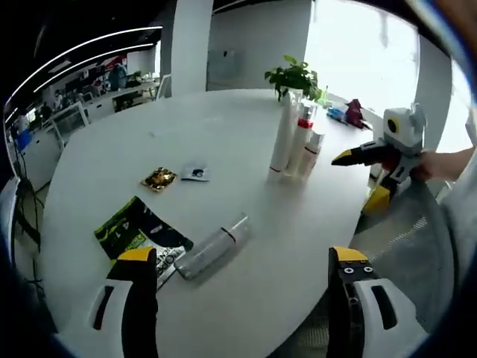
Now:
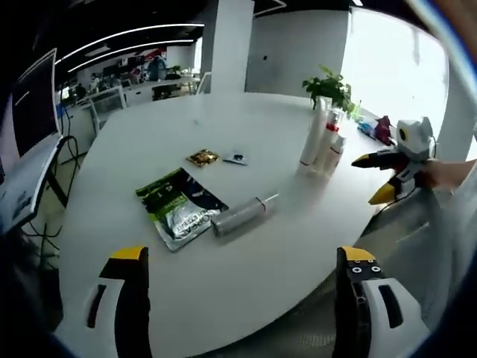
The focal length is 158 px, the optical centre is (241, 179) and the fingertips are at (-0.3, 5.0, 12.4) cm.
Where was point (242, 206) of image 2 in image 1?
[207, 242]
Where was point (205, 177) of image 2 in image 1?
[162, 204]
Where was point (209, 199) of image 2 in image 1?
[169, 235]
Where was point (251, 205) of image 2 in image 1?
[217, 238]
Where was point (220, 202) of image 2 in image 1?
[182, 237]
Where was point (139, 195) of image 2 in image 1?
[97, 238]
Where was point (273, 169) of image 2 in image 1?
[239, 182]
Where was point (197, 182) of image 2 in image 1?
[154, 214]
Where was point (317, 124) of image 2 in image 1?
[287, 121]
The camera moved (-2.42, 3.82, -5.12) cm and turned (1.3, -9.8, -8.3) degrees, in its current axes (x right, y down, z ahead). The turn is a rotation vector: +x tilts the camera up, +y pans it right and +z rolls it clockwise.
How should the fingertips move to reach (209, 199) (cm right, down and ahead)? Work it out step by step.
In image 1: (169, 235)
Lens distortion: too large to triangulate
Depth by eye ≈ 27.4 cm
Right of the camera ≈ -5.8 cm
Down from the camera ≈ 3.6 cm
From the fingertips = (right, down, depth) − fingertips = (-5.8, 3.6, 27.4) − (-0.3, 5.0, 12.4) = (-5.5, -1.4, 15.0) cm
Between the fingers? no
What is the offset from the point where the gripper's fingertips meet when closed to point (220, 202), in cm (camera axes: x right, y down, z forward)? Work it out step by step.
In image 1: (182, 237)
Lens distortion: too large to triangulate
Depth by eye ≈ 27.1 cm
Right of the camera ≈ -3.8 cm
Down from the camera ≈ 4.0 cm
From the fingertips = (right, down, depth) − fingertips = (-3.8, 4.0, 27.1) − (-0.3, 5.0, 12.4) = (-3.5, -1.0, 14.7) cm
Between the fingers? no
